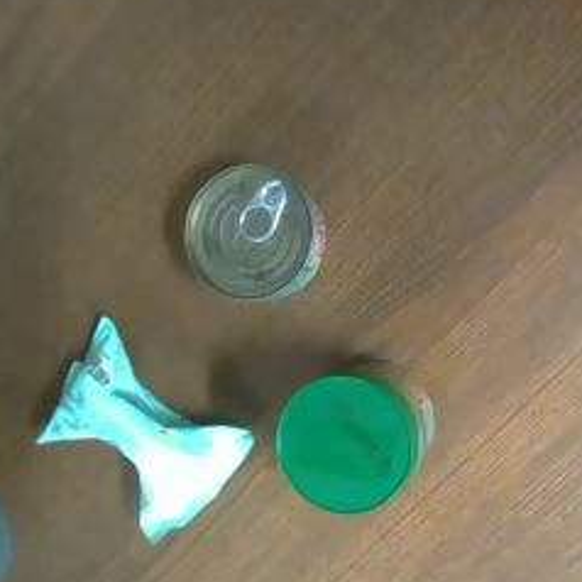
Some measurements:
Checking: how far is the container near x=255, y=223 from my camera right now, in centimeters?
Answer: 44.2 cm from the camera.
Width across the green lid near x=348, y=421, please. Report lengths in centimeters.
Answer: It's about 6.6 cm across.
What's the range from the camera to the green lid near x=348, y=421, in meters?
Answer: About 0.372 m.
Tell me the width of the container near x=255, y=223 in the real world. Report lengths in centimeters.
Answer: My estimate is 7.9 cm.
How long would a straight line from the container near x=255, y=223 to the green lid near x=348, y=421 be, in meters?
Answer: It comes to 0.129 m.
